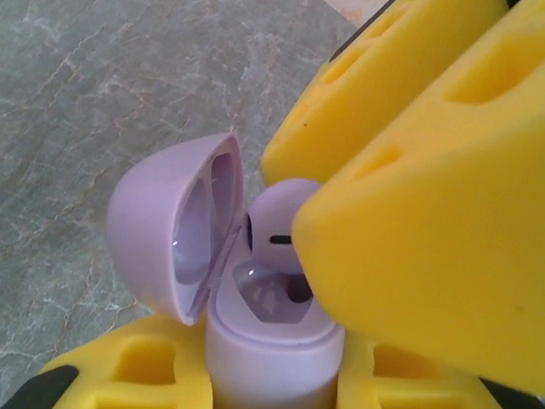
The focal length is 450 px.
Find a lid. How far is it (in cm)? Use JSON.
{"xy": [176, 207], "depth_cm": 6.0}
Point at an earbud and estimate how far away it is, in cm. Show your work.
Pixel: (272, 210)
Edges: (269, 268), (287, 179)
Size in the image = √((287 − 269)² + (268 − 179)²) = 91 px
True size ≈ 1.5 cm
Depth = focal length × true size / size in the image = 450 × 1.5 / 91 = 7.4 cm
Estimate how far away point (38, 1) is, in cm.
32.7
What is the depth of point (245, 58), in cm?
40.6
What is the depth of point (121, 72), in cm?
32.1
